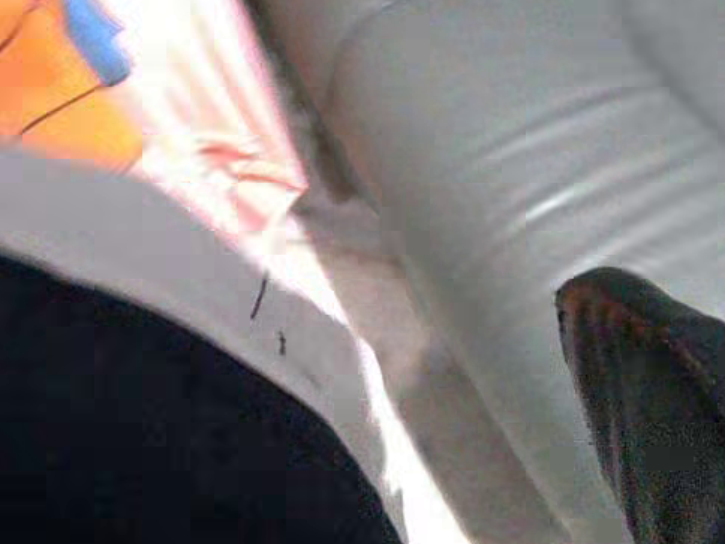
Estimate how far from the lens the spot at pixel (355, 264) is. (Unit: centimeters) 80.5 cm
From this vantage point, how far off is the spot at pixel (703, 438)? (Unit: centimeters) 6.9 cm
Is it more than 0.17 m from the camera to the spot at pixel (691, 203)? yes
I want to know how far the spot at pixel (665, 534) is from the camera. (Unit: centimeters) 7.7 cm
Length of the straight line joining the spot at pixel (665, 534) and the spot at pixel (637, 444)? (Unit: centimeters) 1.1 cm
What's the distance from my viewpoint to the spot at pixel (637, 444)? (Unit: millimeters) 81 mm
